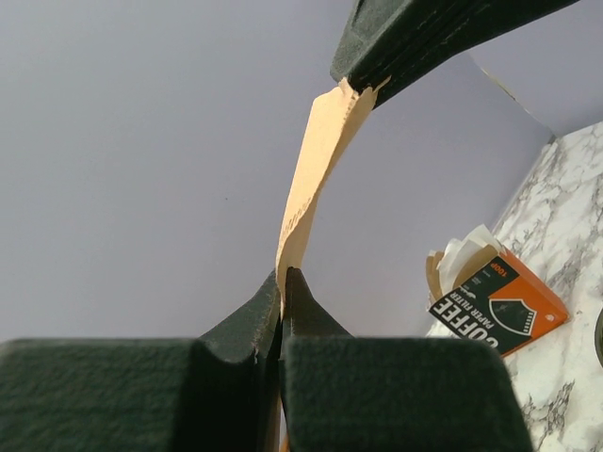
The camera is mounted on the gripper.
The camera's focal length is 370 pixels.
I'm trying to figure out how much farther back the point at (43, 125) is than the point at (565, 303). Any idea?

0.107 m farther.

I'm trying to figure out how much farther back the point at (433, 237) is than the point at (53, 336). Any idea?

0.197 m farther.

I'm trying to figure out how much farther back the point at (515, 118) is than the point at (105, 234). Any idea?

0.245 m farther.

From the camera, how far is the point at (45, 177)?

The depth is 0.626 m.

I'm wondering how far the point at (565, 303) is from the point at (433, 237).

I get 0.310 m.

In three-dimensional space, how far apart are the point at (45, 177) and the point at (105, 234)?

Roughly 0.138 m in a straight line.

